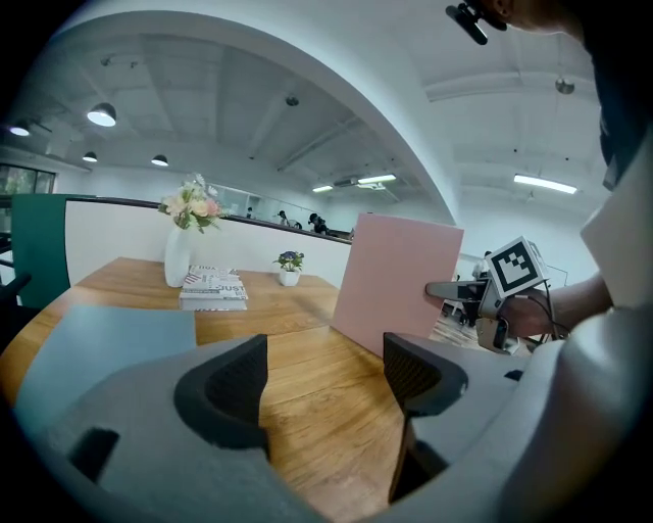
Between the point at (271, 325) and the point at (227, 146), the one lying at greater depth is the point at (227, 146).
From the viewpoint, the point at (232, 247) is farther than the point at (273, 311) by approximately 206 mm.
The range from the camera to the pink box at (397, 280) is 302 mm.
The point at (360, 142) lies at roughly 3048 mm from the camera.
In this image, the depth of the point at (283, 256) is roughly 626 mm.
